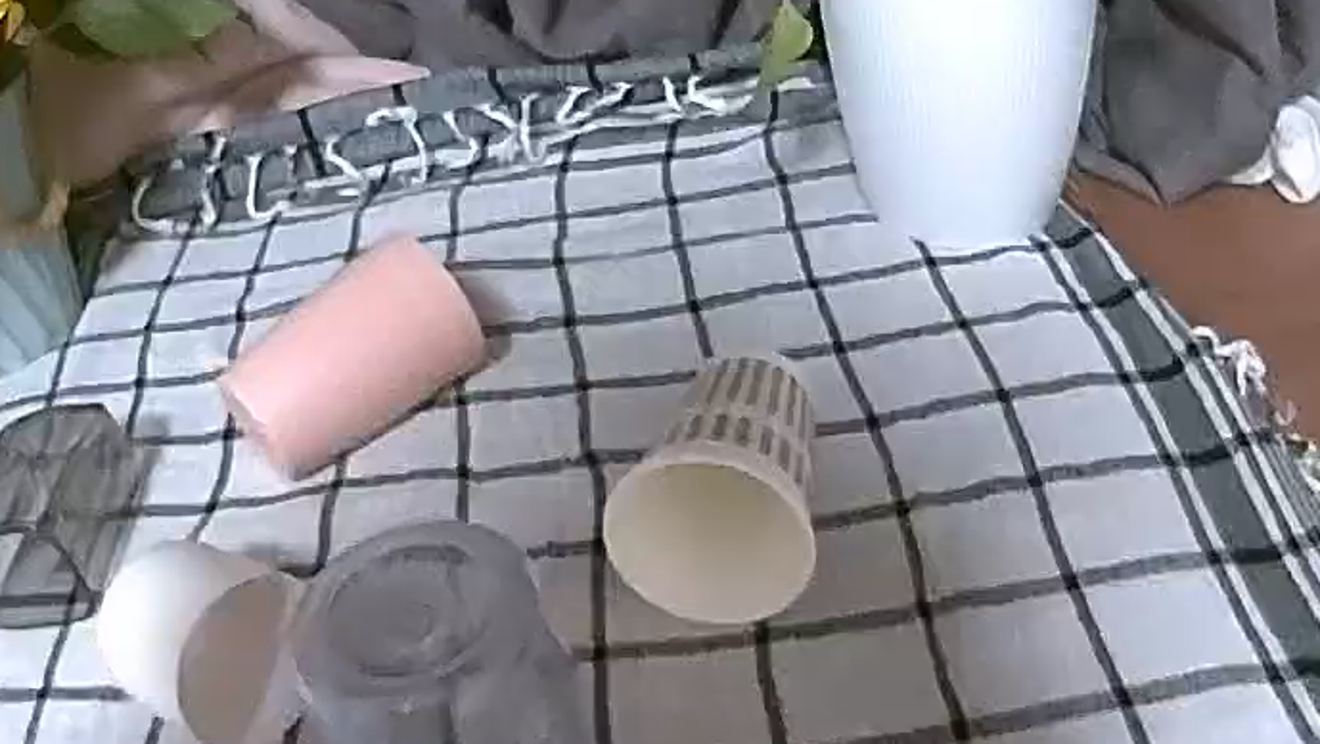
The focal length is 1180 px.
Operator: Which way, left or right in the image, would the pink cup @ (386, 336) be shoved if the paper cup @ (705, 526) were pushed straight into it?
Robot: Left
Operator: Sorting the paper cup @ (705, 526) and the pink cup @ (386, 336) by pixel x in descending order, which comes first, the paper cup @ (705, 526) or the pink cup @ (386, 336)?
Robot: The paper cup
